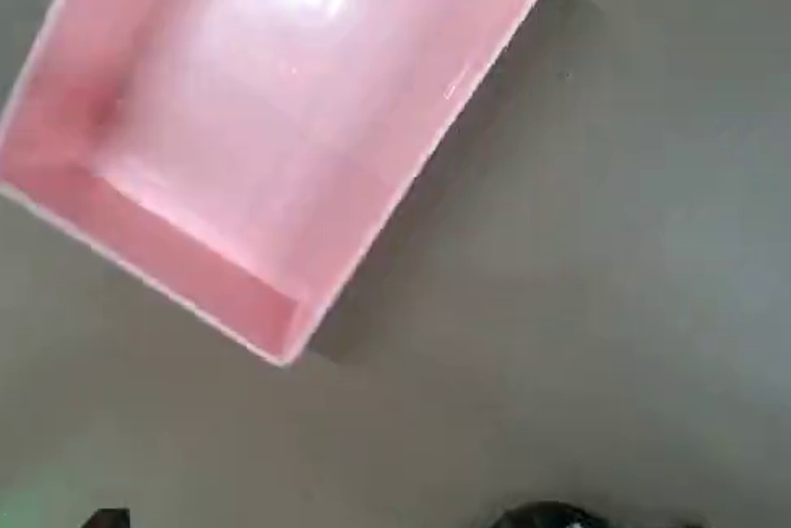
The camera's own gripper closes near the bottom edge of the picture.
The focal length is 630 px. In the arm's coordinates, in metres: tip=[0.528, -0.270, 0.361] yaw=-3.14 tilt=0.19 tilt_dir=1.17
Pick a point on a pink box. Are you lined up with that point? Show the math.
Pink box: at (241, 86)
Spot straight below the gripper: (383, 247)
Error right in the image ≈ -0.108 m
Error up in the image ≈ 0.120 m
Image right, in the arm's axes = (cos(yaw), sin(yaw)) = (cos(-3.14), sin(-3.14)) = (-1.000, -0.002)
Image up, in the arm's axes = (-sin(yaw), cos(yaw)) = (0.002, -1.000)
Move = error right * image right + error up * image up = -0.108 * (-1.000, -0.002) + 0.120 * (0.002, -1.000) = (0.108, -0.120) m
Target = tip + move = (0.528, -0.270) + (0.108, -0.120) = (0.636, -0.390) m
Length of the move = sqrt(0.108^2 + (-0.120)^2) = 0.161 m
Lined up (within 0.02 m)? 0.161 >= 0.02, so no
